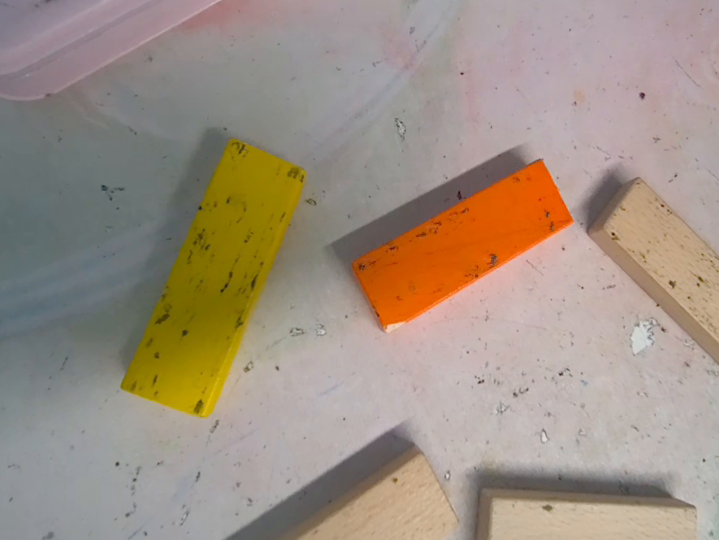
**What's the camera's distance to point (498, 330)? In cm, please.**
approx. 22.1 cm

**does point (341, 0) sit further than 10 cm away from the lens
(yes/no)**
yes

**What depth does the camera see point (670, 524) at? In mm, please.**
approx. 207 mm

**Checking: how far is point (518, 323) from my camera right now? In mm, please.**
approx. 222 mm

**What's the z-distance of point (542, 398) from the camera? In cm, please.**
approx. 22.1 cm

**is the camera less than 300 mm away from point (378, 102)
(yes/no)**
yes

